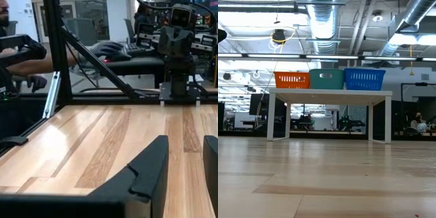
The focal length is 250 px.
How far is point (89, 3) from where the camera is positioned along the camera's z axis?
4339 mm

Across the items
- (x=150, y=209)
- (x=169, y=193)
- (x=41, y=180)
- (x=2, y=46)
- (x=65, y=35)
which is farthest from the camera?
(x=2, y=46)

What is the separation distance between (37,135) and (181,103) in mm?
401

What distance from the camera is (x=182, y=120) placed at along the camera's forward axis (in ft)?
2.053

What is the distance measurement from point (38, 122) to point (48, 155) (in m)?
0.191

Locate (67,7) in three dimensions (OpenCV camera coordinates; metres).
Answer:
(-0.670, -1.727, 4.421)

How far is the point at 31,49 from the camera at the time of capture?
3.403 ft

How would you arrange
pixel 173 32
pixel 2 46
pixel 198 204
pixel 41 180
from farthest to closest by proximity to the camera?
pixel 2 46 > pixel 173 32 > pixel 41 180 > pixel 198 204

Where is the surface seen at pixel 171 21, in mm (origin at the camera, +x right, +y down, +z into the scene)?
(149, -211, 577)

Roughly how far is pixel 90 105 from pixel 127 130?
9.25 inches

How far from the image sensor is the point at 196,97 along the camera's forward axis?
0.716 meters

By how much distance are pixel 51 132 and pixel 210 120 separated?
39.6cm

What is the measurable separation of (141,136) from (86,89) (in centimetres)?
40.9

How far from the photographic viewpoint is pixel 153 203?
0.063 metres

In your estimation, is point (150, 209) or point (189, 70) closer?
point (150, 209)

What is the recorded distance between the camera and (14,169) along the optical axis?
1.640 ft

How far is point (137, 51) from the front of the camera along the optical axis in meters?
1.212

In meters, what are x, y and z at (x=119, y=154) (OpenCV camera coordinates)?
(0.023, 0.091, 0.505)

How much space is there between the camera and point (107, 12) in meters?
4.320

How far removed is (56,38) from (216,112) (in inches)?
19.94

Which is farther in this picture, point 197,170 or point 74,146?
point 74,146

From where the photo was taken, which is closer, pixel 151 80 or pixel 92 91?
pixel 92 91

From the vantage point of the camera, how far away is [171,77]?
0.733m
